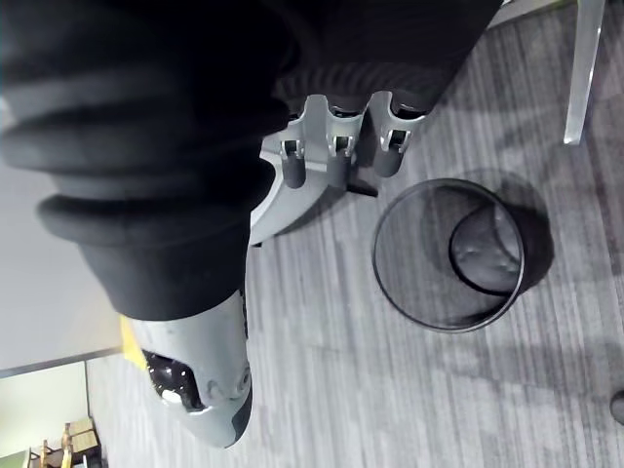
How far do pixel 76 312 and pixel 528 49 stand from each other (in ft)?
5.936

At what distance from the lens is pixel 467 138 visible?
0.618 meters

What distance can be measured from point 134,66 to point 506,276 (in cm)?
69.4

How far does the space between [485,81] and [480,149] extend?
0.135 m

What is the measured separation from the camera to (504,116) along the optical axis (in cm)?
56.9

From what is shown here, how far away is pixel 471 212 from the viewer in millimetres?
624

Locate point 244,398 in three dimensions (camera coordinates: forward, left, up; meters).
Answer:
(0.073, 0.015, -0.039)

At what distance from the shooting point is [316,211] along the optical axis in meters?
0.985

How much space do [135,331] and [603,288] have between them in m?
0.662

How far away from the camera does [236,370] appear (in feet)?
0.221

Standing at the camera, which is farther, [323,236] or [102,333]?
[102,333]

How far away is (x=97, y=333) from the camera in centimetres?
138.8

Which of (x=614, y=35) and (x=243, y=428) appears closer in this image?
(x=243, y=428)

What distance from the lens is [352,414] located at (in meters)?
0.871

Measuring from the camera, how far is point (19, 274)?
125.6cm

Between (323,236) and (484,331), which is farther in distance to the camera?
(323,236)

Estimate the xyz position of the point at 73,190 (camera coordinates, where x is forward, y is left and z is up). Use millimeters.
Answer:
(43, 33, 8)

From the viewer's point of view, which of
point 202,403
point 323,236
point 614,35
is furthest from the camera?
point 323,236

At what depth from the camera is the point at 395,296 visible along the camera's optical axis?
51.9cm

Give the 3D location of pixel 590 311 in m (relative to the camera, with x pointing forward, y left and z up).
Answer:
(0.482, -0.472, -0.114)

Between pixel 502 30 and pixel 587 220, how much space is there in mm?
391

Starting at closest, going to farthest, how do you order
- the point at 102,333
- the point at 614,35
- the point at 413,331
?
the point at 614,35
the point at 413,331
the point at 102,333

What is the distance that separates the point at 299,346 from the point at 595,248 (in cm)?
85.2
